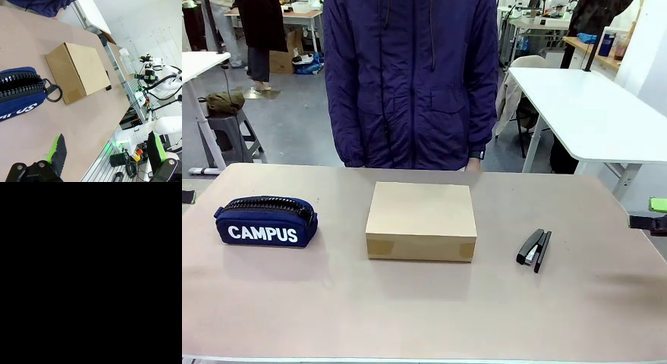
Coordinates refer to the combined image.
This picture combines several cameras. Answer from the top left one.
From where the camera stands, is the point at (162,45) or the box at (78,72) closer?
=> the box at (78,72)
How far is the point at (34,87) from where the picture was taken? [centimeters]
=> 27.7 centimeters
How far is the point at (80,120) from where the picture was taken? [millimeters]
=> 532 millimeters
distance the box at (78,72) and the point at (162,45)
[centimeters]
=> 314.3 centimeters
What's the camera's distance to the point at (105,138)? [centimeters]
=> 62.3 centimeters
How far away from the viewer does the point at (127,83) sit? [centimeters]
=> 196.9 centimeters
